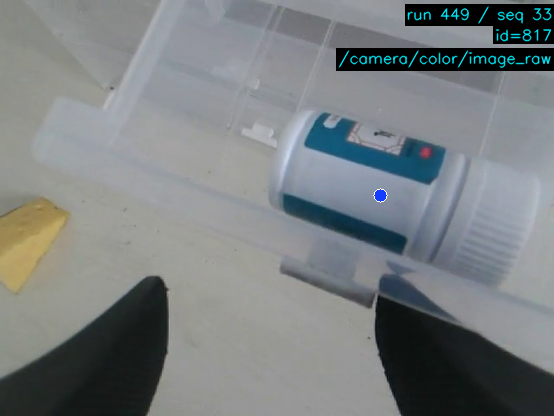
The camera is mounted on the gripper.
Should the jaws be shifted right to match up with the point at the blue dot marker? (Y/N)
Y.
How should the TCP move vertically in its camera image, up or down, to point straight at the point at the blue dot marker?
Up.
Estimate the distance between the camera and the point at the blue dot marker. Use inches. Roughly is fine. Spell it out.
Four inches.
